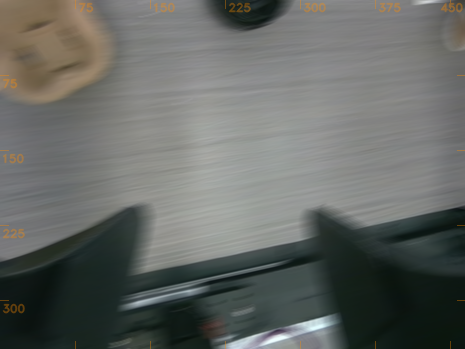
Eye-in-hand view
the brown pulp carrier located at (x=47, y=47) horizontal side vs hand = Left.
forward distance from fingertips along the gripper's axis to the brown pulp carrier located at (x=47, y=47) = 8.6 inches.
